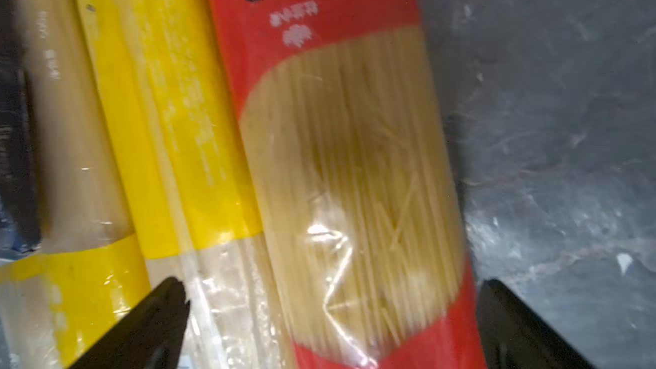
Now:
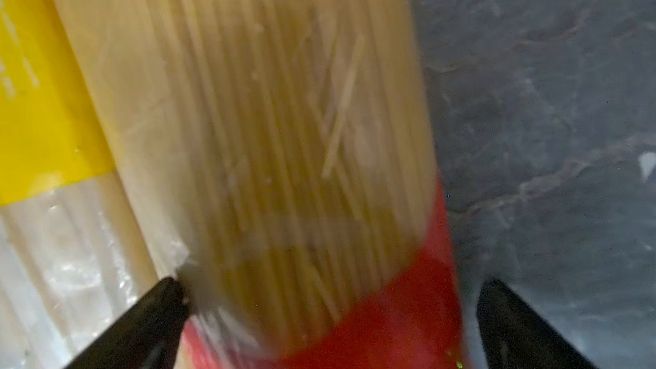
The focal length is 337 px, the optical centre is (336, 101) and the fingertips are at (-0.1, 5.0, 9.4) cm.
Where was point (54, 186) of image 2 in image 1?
[227, 240]
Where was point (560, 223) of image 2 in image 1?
[563, 299]
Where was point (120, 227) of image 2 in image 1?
[262, 269]
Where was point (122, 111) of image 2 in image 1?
[274, 206]
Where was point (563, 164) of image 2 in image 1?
[560, 256]
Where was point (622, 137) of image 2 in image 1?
[602, 241]
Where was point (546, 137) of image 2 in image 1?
[547, 236]
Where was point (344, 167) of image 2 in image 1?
[403, 247]
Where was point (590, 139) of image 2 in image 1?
[578, 240]
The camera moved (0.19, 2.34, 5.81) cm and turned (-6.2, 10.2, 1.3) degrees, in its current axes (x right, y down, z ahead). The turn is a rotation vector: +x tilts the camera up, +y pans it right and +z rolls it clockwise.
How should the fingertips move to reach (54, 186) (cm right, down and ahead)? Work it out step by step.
Same point in image 1: (227, 240)
Lens distortion: small
Without the rotation = (227, 240) rotated by (6.2, -10.2, -1.3) degrees = (165, 211)
Disparity in x = 165 - 54 = 111 px
Pixels from centre = 165 - 336 = -171 px
Depth = (focal length * move right - pixels from centre * move ahead) / disparity = (337 * 0.19 - (-171) * 5.81) / 111 = (64.03 - (-993.51)) / 111 = 1057.54 / 111 = 9.5 cm
Right of the camera = (x - centre x) * depth / focal length = (54 - 336) * 9.5 / 337 = -7.9 cm
Down from the camera = (y - centre y) * depth / focal length = (186 - 101) * 9.5 / 337 = 2.4 cm
Offset = (right, down, depth) - fingertips = (-7.9, 2.4, 9.5) - (-0.1, 5.0, 9.4) = (-7.8, -2.6, 0.1) cm
Between the fingers? no
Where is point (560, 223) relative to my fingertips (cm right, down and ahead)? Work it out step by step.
Same point in image 1: (563, 299)
Lens distortion: small
Without the rotation = (563, 299) rotated by (6.2, -10.2, -1.3) degrees = (479, 234)
Disparity in x = 479 - 560 = -81 px
Pixels from centre = 479 - 336 = 143 px
Depth = (focal length * move right - pixels from centre * move ahead) / disparity = (337 * 0.19 - 143 * 5.81) / (-81) = (64.03 - 830.83) / (-81) = -766.8 / (-81) = 9.5 cm
Right of the camera: about 6.4 cm
Down from the camera: about 3.2 cm
Offset = (right, down, depth) - fingertips = (6.4, 3.2, 9.5) - (-0.1, 5.0, 9.4) = (6.5, -1.8, 0.1) cm
Between the fingers? no
